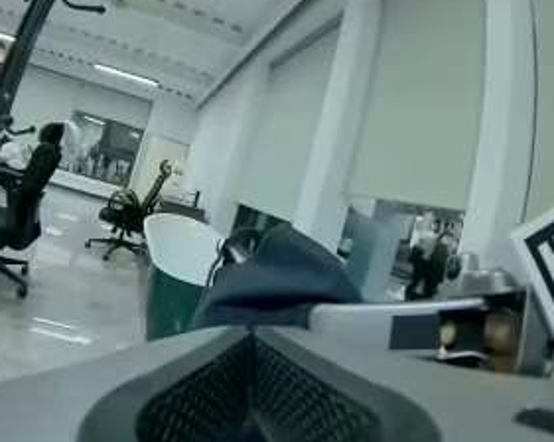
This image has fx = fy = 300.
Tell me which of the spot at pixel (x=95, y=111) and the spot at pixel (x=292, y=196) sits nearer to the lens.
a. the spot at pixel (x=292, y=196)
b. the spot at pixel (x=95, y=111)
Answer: a. the spot at pixel (x=292, y=196)
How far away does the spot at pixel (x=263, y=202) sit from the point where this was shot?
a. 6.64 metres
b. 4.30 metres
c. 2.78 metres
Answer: c. 2.78 metres
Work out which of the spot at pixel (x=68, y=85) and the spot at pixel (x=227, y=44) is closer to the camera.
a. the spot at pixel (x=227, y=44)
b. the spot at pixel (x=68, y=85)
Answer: a. the spot at pixel (x=227, y=44)
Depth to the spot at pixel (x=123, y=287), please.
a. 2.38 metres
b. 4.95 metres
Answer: a. 2.38 metres
